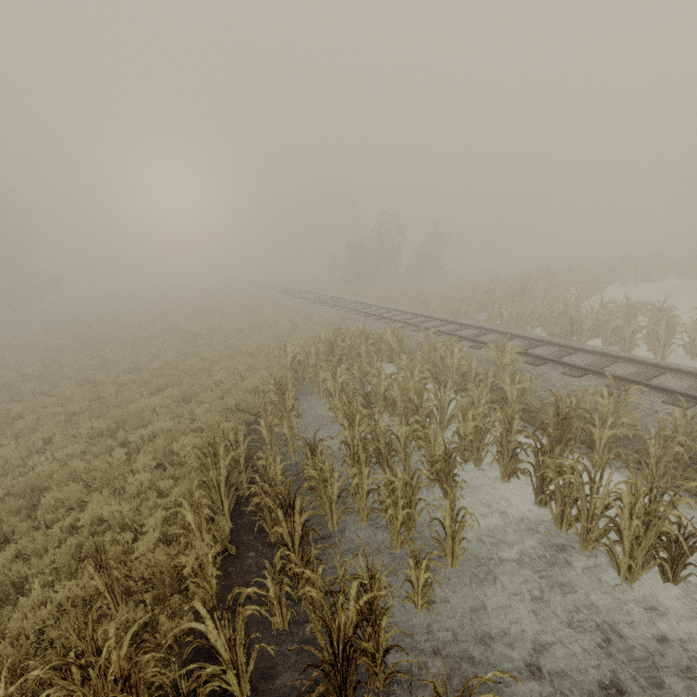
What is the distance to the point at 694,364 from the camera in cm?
1217

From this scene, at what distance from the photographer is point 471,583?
5336 millimetres

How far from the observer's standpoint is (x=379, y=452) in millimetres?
7664

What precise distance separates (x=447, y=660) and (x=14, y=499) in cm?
928

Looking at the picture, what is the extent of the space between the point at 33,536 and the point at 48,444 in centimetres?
455

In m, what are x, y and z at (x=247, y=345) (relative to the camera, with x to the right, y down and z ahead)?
(-4.98, -0.13, 17.23)

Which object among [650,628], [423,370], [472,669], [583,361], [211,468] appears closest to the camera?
[472,669]

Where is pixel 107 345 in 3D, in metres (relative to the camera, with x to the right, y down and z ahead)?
(-15.16, -0.17, 21.91)

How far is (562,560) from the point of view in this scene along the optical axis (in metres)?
5.58

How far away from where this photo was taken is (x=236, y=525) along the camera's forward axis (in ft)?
22.4

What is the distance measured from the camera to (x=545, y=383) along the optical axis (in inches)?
401

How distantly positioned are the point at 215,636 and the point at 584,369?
425 inches

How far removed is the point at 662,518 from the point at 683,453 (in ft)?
9.42

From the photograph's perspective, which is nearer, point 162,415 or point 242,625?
point 242,625

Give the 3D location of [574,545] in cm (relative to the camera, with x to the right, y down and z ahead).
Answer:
(378, 329, 583)

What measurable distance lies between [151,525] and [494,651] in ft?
20.9

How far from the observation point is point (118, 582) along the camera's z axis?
5176mm

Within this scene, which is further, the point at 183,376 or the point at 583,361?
the point at 183,376

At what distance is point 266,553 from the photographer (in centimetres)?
612

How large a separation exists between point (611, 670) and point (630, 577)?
3.57 feet

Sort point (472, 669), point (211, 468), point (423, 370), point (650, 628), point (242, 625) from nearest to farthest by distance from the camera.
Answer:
point (242, 625)
point (472, 669)
point (650, 628)
point (211, 468)
point (423, 370)

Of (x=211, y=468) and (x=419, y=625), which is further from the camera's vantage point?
(x=211, y=468)
